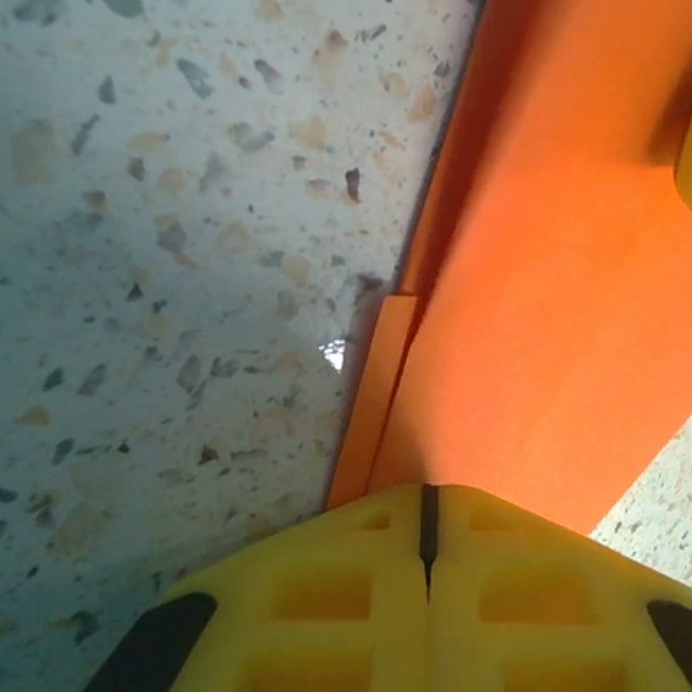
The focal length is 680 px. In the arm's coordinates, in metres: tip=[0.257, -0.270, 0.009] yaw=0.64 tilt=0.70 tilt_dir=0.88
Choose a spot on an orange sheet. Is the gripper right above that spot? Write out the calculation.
Orange sheet: at (579, 310)
Going straight down, the gripper lands at: (419, 512)
Offset right in the picture: about 0.028 m
Offset up in the picture: about 0.024 m
Picture right, in the arm's axes = (cos(yaw), sin(yaw)) = (cos(0.64), sin(0.64)) = (0.802, 0.597)
Picture up, in the arm's axes = (-sin(yaw), cos(yaw)) = (-0.597, 0.802)
Move = offset right * picture right + offset up * picture up = 0.028 * (0.802, 0.597) + 0.024 * (-0.597, 0.802) = (0.008, 0.036) m
Target = tip + move = (0.257, -0.270) + (0.008, 0.036) = (0.265, -0.234) m
Distance to move = sqrt(0.008^2 + 0.036^2) = 0.037 m
Lined up (within 0.02 m)? 0.037 >= 0.02, so no
